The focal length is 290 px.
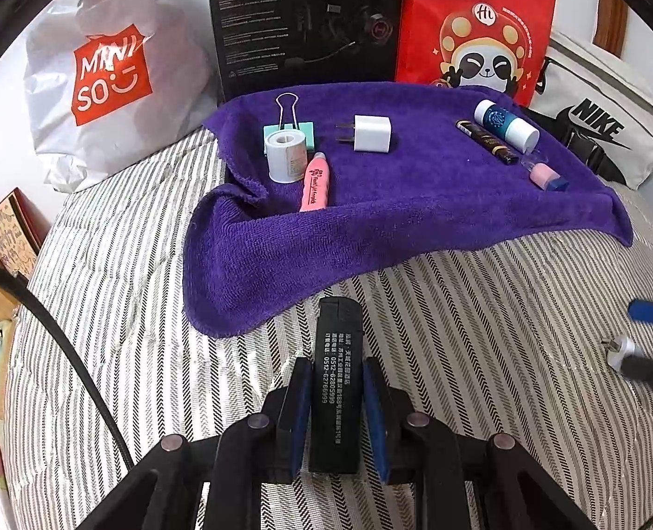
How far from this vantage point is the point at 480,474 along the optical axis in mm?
54

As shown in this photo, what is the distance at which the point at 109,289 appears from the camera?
0.510ft

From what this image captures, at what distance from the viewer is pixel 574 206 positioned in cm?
15.3

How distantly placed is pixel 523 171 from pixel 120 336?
356 mm

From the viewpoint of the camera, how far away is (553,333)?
12.7cm

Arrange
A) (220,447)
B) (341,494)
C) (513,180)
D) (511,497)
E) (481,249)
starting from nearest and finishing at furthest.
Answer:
(511,497), (220,447), (341,494), (481,249), (513,180)

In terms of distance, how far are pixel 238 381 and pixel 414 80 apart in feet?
1.183

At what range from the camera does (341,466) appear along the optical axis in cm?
9.2

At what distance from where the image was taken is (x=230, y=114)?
0.220 m

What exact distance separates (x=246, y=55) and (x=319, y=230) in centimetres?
26.1

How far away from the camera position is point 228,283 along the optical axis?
0.129 m

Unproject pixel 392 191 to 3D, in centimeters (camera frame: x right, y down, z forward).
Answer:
(4.5, -5.2, 19.1)

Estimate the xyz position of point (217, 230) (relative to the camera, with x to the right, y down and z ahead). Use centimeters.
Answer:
(-5.1, -1.7, 12.7)

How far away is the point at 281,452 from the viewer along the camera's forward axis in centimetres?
6.5

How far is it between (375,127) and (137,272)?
20.3 centimetres

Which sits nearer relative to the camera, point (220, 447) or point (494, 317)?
point (220, 447)

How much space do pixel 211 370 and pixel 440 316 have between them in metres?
0.119

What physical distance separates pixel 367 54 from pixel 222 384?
13.95 inches

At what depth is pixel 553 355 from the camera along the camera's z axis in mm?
118

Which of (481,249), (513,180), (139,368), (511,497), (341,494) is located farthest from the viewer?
(513,180)

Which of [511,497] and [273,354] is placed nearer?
[511,497]

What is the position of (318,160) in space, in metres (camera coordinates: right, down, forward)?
(-0.006, -0.076, 0.196)

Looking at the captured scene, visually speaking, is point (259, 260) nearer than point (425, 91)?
Yes
